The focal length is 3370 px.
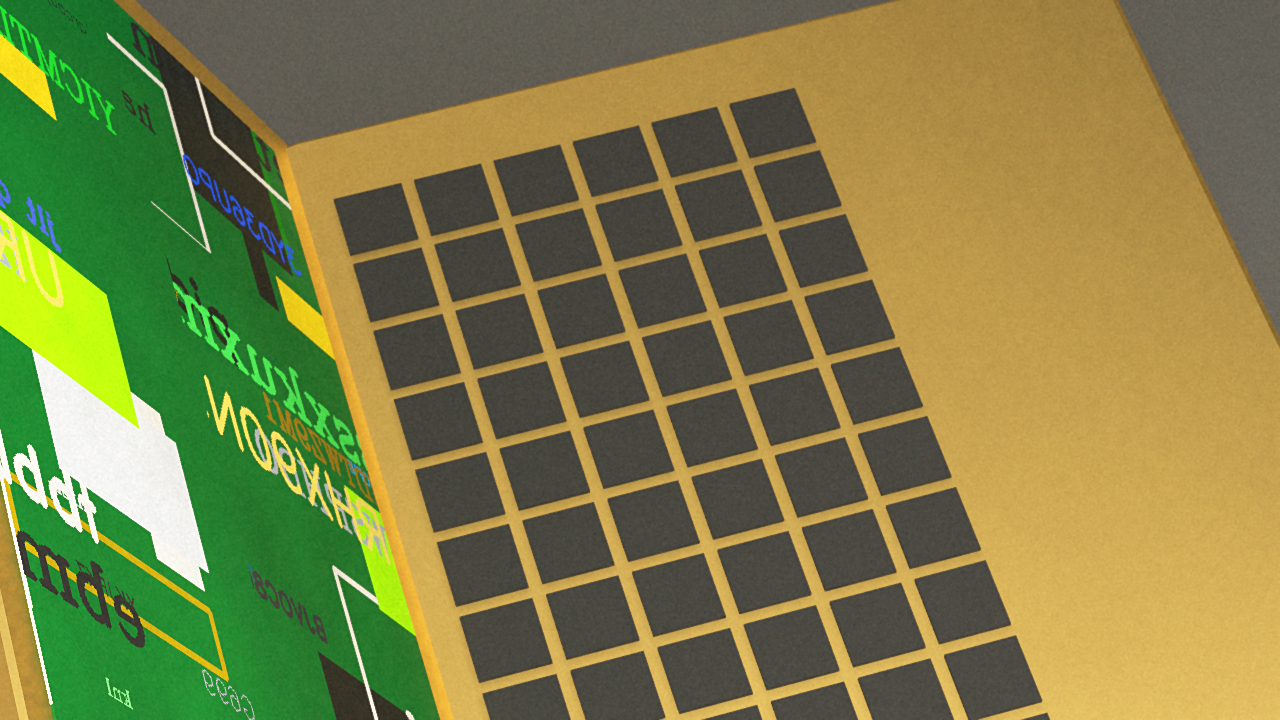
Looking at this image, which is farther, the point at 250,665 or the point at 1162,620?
the point at 1162,620

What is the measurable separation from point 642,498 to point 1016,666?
88 mm

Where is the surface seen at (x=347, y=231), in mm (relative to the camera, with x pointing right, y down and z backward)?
(-67, -29, -767)

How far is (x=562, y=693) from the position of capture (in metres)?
0.701

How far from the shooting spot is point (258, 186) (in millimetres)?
746

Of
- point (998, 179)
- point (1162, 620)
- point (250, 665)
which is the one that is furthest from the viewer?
point (998, 179)

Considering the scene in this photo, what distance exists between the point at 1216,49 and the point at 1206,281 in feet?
0.255

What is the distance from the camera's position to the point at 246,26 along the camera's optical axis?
81.7cm

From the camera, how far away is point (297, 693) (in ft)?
2.035

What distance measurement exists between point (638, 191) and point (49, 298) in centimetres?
20.6

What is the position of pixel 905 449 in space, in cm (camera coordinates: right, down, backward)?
(5.8, 1.9, -73.3)

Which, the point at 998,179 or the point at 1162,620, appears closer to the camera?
the point at 1162,620

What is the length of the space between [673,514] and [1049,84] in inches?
5.78

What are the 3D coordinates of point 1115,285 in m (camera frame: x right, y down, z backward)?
(0.107, -0.017, -0.757)

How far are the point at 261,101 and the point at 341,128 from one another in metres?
0.021

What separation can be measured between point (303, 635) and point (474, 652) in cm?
7.5

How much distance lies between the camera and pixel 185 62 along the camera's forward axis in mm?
740

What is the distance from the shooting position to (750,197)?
771mm

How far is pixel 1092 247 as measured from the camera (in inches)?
30.04

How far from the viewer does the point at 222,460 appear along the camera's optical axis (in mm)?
642

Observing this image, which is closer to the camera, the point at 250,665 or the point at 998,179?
the point at 250,665

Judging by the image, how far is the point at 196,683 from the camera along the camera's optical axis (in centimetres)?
57.7

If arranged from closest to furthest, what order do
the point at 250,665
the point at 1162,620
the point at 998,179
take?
the point at 250,665
the point at 1162,620
the point at 998,179
